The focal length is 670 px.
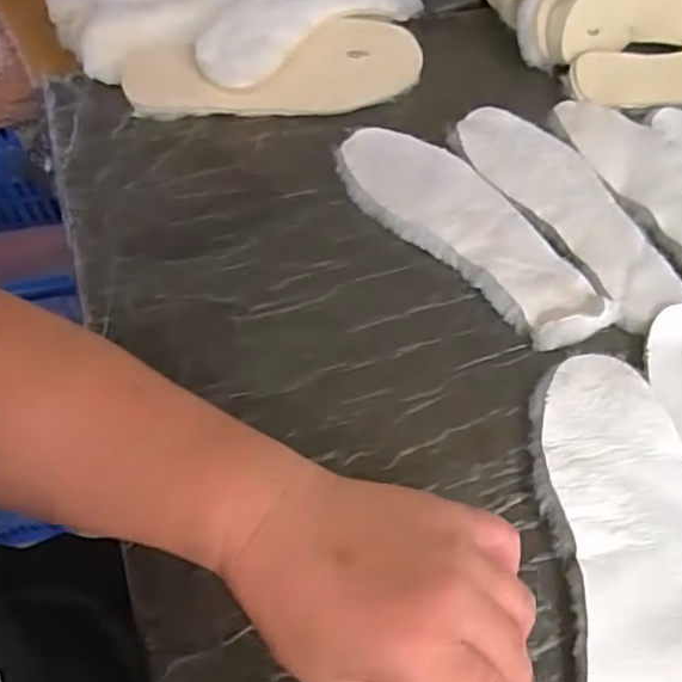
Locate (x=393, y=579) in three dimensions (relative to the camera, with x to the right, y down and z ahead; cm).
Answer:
(2.2, 8.8, 25.6)

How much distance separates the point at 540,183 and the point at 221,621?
1.345ft

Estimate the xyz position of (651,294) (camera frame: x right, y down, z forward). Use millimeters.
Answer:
(241, -36, 479)

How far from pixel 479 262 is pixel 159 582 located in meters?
0.300

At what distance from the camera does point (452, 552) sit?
269mm

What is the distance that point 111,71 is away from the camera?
25.50 inches

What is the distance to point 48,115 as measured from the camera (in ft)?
2.157

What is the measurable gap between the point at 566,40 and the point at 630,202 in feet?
0.683

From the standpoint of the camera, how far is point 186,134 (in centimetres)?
64.2

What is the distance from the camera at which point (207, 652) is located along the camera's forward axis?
37.4cm

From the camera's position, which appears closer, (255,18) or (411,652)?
(411,652)

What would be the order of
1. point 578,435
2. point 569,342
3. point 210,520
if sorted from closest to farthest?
point 210,520 < point 578,435 < point 569,342

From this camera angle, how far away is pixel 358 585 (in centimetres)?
25.7

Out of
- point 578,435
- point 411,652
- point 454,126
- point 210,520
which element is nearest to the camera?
point 411,652

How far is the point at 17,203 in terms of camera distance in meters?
1.183

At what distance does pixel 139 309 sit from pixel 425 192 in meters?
0.240

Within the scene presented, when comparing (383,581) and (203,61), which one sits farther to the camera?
(203,61)

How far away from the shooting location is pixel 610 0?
0.652 metres

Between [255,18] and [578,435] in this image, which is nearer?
[578,435]

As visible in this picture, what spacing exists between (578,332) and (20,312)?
1.112ft

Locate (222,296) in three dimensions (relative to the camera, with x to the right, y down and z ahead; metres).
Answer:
(-0.082, -0.035, 0.520)

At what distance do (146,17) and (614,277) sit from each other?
0.497 metres

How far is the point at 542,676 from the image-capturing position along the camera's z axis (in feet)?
1.166
